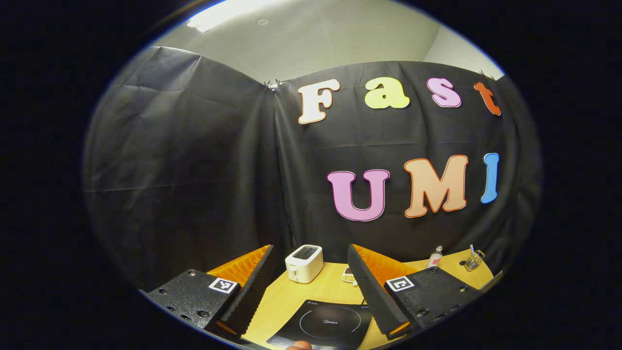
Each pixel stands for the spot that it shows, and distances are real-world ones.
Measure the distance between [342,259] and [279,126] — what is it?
983mm

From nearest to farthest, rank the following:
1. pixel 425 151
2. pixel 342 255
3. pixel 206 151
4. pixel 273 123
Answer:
pixel 206 151 → pixel 425 151 → pixel 342 255 → pixel 273 123

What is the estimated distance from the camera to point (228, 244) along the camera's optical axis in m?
0.491

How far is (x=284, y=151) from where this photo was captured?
0.889 metres

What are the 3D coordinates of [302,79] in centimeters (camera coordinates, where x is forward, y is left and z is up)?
(84.4, 5.5, 73.6)

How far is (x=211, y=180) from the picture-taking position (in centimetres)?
48.8

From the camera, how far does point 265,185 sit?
2.520 feet

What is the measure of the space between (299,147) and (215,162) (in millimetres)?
467

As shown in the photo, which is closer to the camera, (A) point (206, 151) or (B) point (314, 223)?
(A) point (206, 151)

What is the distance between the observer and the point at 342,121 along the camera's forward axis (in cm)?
74.6

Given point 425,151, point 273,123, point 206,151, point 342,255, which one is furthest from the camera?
point 273,123

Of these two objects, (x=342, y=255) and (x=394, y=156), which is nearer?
(x=394, y=156)

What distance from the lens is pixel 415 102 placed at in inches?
22.63

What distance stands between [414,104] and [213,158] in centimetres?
96.3

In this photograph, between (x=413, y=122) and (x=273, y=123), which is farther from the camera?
(x=273, y=123)

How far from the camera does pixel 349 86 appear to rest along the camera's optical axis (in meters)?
0.721

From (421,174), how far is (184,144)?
3.137 ft

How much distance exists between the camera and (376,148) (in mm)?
681

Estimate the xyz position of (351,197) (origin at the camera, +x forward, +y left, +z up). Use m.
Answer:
(0.738, -0.196, -0.114)

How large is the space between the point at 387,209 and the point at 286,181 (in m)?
0.568

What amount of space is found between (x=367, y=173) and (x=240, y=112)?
70.8 centimetres

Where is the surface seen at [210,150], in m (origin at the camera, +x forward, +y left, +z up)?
(0.496, 0.382, 0.113)

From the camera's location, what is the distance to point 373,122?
0.681 m
